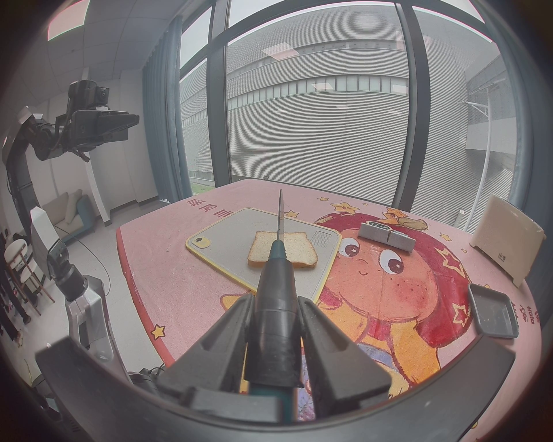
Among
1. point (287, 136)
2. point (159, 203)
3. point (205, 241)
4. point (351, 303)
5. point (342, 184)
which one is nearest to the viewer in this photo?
point (351, 303)

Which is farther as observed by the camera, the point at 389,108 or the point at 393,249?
the point at 389,108

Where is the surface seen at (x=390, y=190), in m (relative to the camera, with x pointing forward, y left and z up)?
(0.737, -0.671, 0.181)

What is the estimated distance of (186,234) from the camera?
297mm

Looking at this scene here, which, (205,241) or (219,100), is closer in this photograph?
(205,241)

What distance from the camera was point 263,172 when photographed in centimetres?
124.0

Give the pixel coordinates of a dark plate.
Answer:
[494, 312]

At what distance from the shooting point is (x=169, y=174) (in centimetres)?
164.0

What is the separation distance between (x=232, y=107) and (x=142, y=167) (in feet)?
7.804

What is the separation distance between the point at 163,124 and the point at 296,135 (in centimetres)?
166.0

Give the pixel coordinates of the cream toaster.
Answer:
(508, 235)

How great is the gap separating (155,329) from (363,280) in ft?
0.921

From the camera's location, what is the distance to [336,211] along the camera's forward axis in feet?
1.298

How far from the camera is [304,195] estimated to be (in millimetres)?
501

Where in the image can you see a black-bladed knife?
(280,214)

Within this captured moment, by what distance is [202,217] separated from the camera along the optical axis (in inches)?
14.57

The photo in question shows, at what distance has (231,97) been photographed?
1.085 meters

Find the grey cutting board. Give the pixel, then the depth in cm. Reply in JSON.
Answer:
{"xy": [231, 239], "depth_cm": 27.8}

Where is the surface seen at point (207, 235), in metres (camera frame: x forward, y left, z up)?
(0.289, 0.140, -0.028)

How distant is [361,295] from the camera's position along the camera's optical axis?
0.555 feet

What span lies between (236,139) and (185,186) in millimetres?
975
